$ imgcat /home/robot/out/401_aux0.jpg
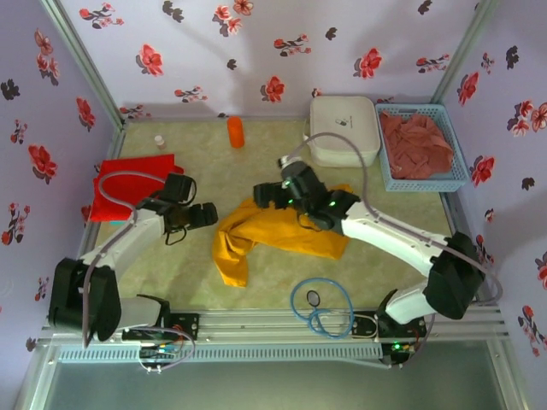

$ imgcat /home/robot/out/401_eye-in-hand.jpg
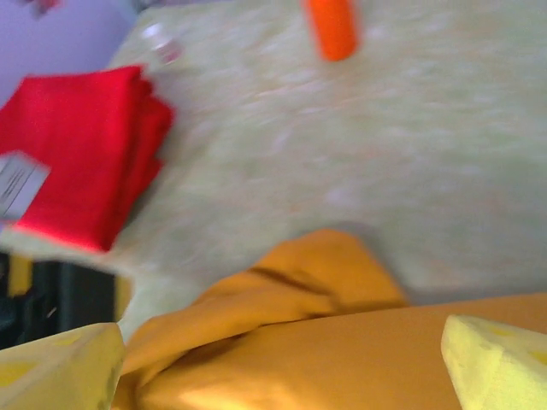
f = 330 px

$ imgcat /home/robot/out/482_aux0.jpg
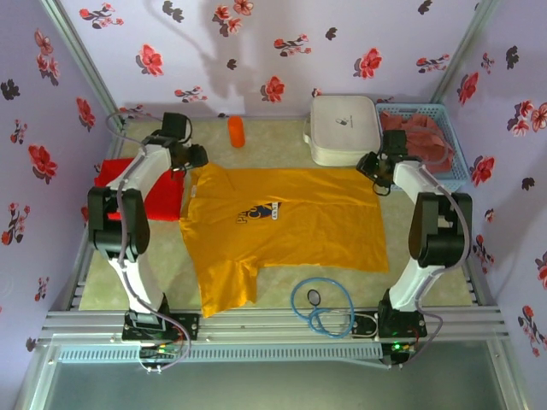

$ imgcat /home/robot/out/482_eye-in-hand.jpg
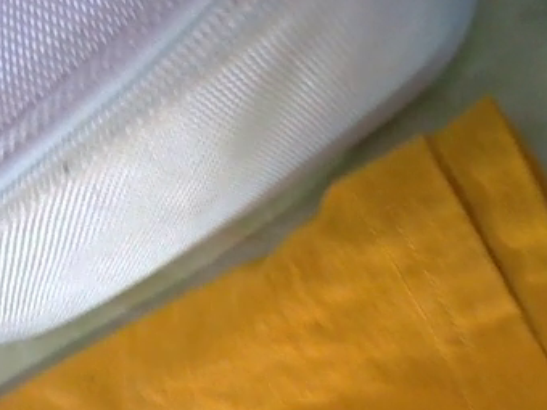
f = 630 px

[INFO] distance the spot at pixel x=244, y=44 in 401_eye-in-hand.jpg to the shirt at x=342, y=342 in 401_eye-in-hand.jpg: 0.421 metres.
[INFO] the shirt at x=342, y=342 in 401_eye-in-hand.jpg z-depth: 0.224 metres.
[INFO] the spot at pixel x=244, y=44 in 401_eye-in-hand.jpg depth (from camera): 0.477 metres.
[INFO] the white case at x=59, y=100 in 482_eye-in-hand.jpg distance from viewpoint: 0.103 metres.
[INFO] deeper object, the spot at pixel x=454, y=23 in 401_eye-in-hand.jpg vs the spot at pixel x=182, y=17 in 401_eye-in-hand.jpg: The spot at pixel x=182, y=17 in 401_eye-in-hand.jpg.
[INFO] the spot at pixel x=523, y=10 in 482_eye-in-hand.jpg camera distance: 0.154 metres.
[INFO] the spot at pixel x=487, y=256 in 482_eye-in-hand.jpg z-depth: 0.144 metres.
